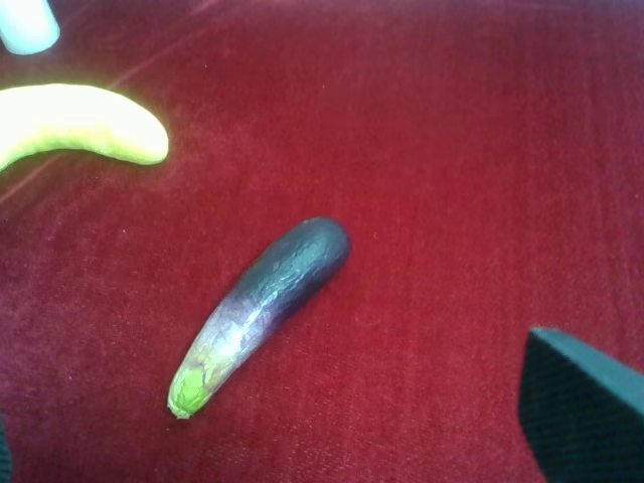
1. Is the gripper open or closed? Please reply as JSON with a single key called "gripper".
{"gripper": "open"}
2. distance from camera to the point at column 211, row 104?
~50.3 centimeters
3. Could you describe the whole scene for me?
A dark purple eggplant with a pale green end lies on a deep red, velvety cloth. To the upper left is a bright yellow curved object that looks like a banana, and part of a pale, rounded object shows in the top left corner. Dark, blurry shapes that look like gripper fingers poke in at the lower right and lower left edges.
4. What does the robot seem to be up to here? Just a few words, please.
Possibly picking up an object
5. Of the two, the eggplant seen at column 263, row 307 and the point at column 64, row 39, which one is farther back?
the point at column 64, row 39
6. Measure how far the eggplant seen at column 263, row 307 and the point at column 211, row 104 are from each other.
~21.5 centimeters
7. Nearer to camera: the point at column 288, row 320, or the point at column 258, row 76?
the point at column 288, row 320
